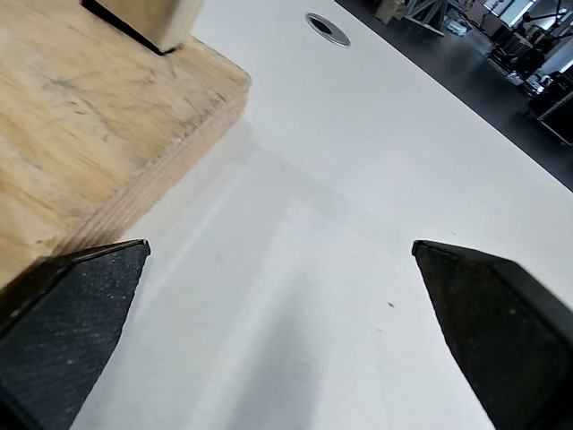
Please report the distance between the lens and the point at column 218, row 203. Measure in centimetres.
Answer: 12.5
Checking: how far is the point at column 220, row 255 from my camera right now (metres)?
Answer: 0.114
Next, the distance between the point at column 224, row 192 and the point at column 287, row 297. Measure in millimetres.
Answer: 58
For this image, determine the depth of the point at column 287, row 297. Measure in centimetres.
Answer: 11.6
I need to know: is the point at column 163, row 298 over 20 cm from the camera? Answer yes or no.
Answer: No.
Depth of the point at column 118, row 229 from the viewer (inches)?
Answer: 3.8
